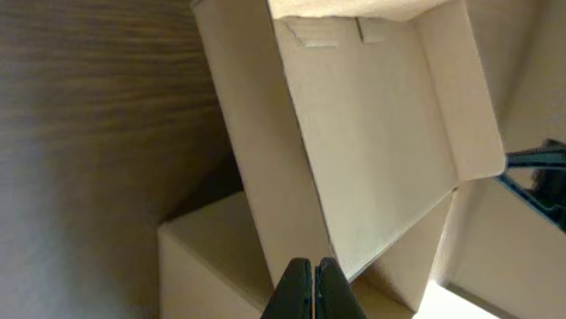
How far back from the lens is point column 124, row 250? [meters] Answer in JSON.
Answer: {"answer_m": 0.212}
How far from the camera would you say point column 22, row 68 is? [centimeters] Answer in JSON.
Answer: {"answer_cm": 14.9}
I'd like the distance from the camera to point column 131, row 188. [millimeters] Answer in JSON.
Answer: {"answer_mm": 200}
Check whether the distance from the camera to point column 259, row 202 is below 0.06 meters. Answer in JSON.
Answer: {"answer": false}
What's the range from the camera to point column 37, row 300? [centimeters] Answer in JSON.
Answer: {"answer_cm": 18.8}
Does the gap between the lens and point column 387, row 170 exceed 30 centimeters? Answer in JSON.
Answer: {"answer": false}
